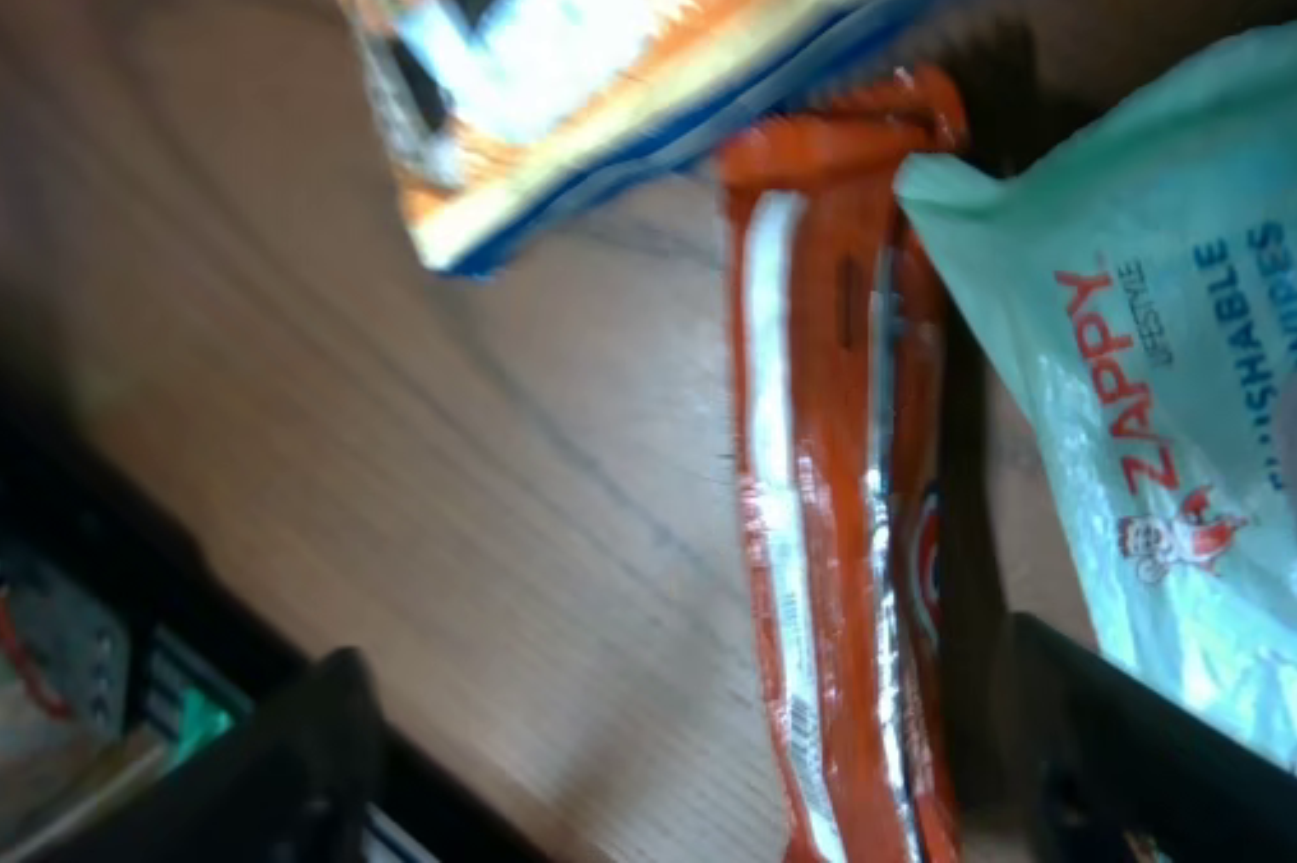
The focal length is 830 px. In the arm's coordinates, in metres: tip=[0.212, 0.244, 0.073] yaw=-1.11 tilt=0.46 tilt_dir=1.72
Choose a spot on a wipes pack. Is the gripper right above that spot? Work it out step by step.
Wipes pack: at (1234, 430)
Spot straight below the gripper: (804, 512)
Gap right in the picture ≈ 0.059 m
Gap up in the picture ≈ 0.027 m
Picture right, in the arm's axes = (cos(yaw), sin(yaw)) = (cos(-1.11), sin(-1.11)) = (0.445, -0.896)
Picture up, in the arm's axes = (-sin(yaw), cos(yaw)) = (0.896, 0.445)
Move = gap right × picture right + gap up × picture up = 0.059 × (0.445, -0.896) + 0.027 × (0.896, 0.445) = (0.050, -0.041) m
Goal = tip + move = (0.212, 0.244) + (0.050, -0.041) = (0.262, 0.203) m
Distance to move = √(0.050² + (-0.041)²) = 0.065 m
Lined up (within 0.02 m)? 0.065 ≥ 0.02, so no
